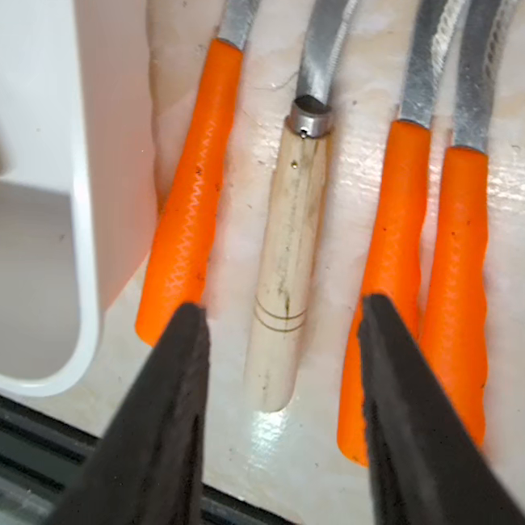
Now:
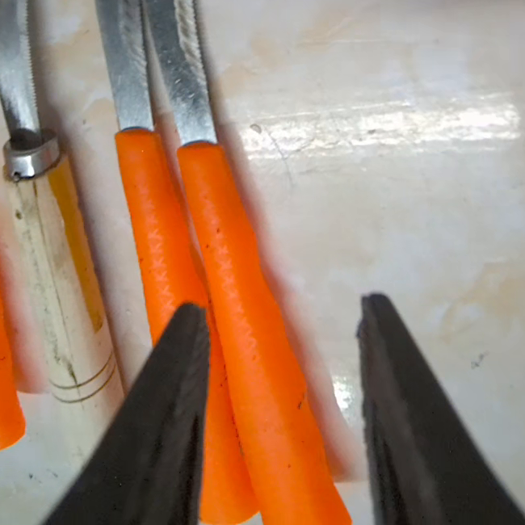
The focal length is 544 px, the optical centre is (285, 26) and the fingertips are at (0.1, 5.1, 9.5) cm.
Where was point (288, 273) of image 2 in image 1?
[496, 274]
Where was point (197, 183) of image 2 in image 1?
[456, 181]
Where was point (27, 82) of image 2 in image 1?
[329, 60]
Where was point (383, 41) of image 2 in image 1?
out of view
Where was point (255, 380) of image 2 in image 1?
[445, 357]
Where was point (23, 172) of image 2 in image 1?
[308, 131]
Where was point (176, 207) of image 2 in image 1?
[422, 195]
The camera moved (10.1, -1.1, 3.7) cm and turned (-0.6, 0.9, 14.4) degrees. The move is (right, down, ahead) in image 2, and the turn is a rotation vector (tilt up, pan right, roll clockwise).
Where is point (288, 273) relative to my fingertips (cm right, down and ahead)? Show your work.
Match in image 1: (496, 274)
Lens distortion: small
With the camera's turn undone = (496, 274) rotated by (0.6, -0.9, -14.4) degrees = (539, 207)
Disparity in x = 539 − 288 = 251 px
Pixels from centre = 539 − 285 = 254 px
Depth = (focal length × move right − pixels from centre × move ahead) ÷ disparity = (544 × 10.1 − 254 × 3.7) ÷ 251 = (5494.4 − 939.8) ÷ 251 = 4554.6 ÷ 251 = 18.1 cm
Right of the camera ≈ 0.1 cm
Down from the camera ≈ 7.7 cm
Offset = (right, down, depth) − fingertips = (0.1, 7.7, 18.1) − (0.1, 5.1, 9.5) = (0.0, 2.6, 8.6) cm
Between the fingers? no
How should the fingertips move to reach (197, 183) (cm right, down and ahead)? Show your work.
Match in image 1: (456, 181)
Lens distortion: small
With the camera's turn undone = (456, 181) rotated by (0.6, -0.9, -14.4) degrees = (478, 128)
Disparity in x = 478 − 197 = 281 px
Pixels from centre = 478 − 285 = 193 px
Depth = (focal length × move right − pixels from centre × move ahead) ÷ disparity = (544 × 10.1 − 193 × 3.7) ÷ 281 = (5494.4 − 714.1) ÷ 281 = 4780.3 ÷ 281 = 17.0 cm
Right of the camera ≈ -2.7 cm
Down from the camera ≈ 4.6 cm
Offset = (right, down, depth) − fingertips = (-2.7, 4.6, 17.0) − (0.1, 5.1, 9.5) = (-2.8, -0.5, 7.5) cm
Between the fingers? no
